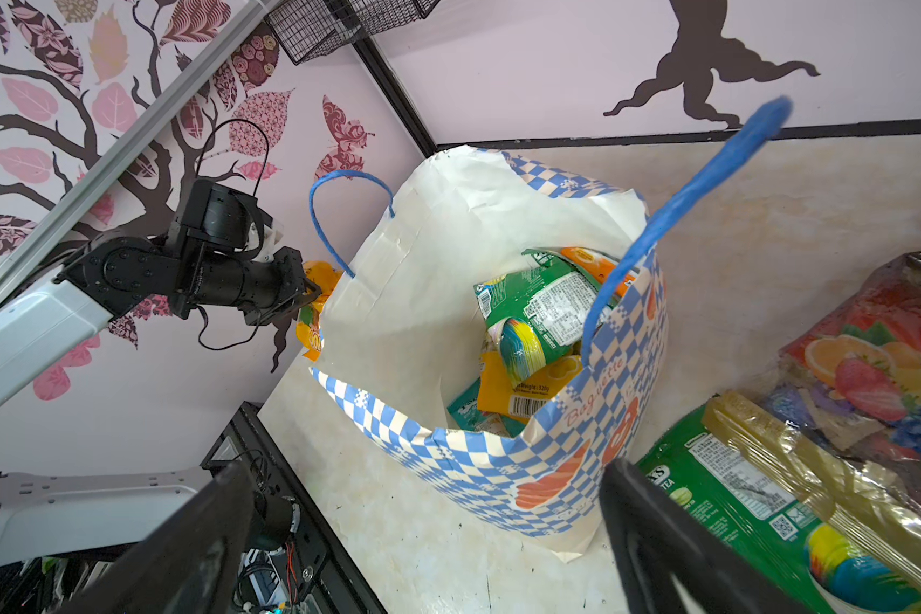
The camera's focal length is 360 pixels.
tool tip to the green packet @ (732, 498), in tool frame
[cm]
24.7 cm to the right, 19.2 cm down, 12.7 cm forward

